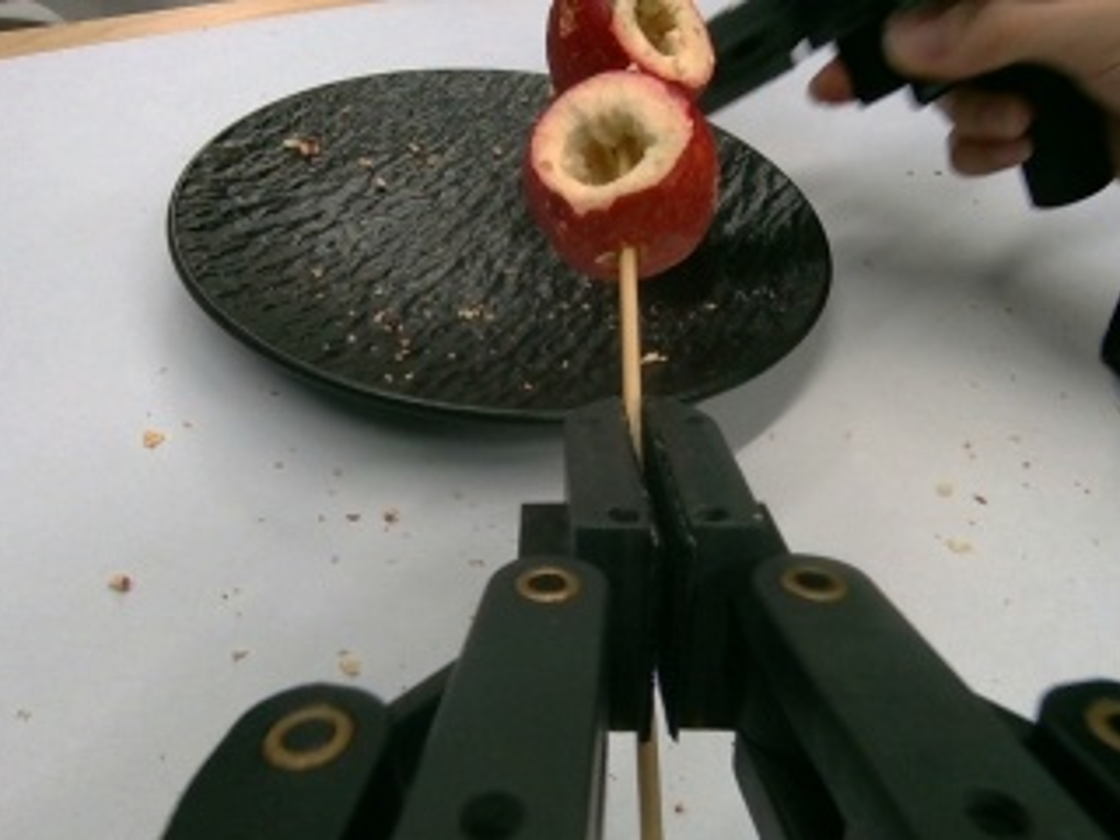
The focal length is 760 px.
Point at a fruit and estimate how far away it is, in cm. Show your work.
Location: (621, 148)
Edges: (523, 175), (715, 175)
Span in the image = 715 − 523 = 192 px
Physical span ≈ 2.7 cm
Distance from the camera = focal length × physical span / span in the image = 760 × 2.7 / 192 = 10.7 cm
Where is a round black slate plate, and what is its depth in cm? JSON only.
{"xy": [365, 257], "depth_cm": 23.8}
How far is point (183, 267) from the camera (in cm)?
20.3
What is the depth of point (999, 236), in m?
0.311
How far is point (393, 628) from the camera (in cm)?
16.1
